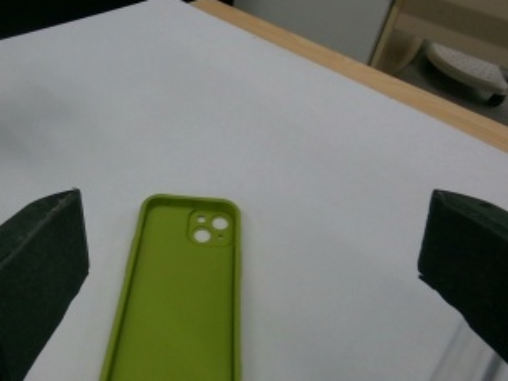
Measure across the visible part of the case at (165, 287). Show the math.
Actual size ≈ 7.6 cm
Endpoints: (122, 287), (239, 287)
Apparent size = 239 - 122 = 117 px
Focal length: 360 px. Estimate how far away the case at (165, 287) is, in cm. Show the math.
Depth = focal length × actual size / apparent size = 360 × 7.6 / 117 = 23.4 cm
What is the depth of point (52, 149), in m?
0.327
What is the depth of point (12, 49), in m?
0.449
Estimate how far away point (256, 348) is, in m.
0.218
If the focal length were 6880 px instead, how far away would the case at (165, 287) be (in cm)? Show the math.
Depth = focal length × actual size / apparent size = 6880 × 7.6 / 117 = 446.9 cm
